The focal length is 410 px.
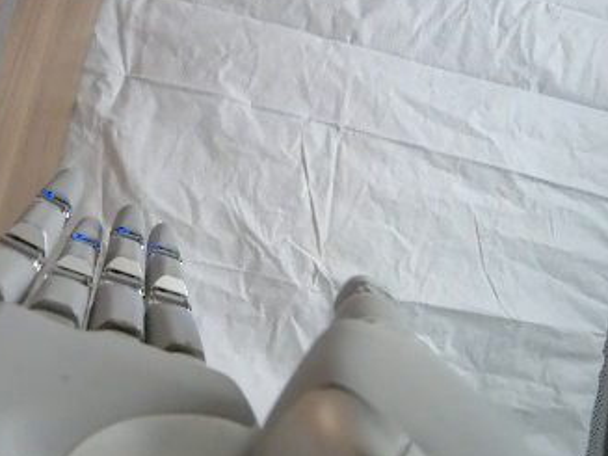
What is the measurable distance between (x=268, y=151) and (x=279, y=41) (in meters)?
0.14

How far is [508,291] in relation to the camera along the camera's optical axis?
0.70 meters

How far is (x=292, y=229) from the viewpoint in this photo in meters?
0.56

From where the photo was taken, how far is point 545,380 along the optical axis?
0.73 meters

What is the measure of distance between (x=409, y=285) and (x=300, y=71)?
0.31 metres

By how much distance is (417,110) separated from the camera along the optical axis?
0.65 metres

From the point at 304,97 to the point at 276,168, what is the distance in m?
0.10

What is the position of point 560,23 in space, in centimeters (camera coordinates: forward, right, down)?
(74.3, 35.5, -27.8)

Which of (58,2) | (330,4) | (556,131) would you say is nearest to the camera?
(58,2)

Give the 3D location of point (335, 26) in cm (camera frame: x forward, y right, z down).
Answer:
(60.5, 3.6, -25.6)

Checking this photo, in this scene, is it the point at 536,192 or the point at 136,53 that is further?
the point at 536,192

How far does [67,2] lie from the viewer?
34.4 cm

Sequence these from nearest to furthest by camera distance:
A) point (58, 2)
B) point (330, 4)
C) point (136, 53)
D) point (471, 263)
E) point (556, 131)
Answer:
point (58, 2), point (136, 53), point (330, 4), point (471, 263), point (556, 131)

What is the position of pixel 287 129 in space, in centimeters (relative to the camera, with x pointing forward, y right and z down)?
(56.7, -2.7, -12.2)

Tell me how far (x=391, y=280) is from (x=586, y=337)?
0.33 meters

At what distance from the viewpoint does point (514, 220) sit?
2.317 ft

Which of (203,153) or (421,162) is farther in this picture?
(421,162)

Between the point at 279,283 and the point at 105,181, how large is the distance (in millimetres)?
254

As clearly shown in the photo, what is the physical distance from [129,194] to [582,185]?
66.5 cm

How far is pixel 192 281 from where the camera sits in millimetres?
497

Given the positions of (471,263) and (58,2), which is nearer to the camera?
(58,2)

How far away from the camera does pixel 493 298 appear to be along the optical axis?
688 millimetres

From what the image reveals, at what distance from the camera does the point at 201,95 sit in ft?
1.71
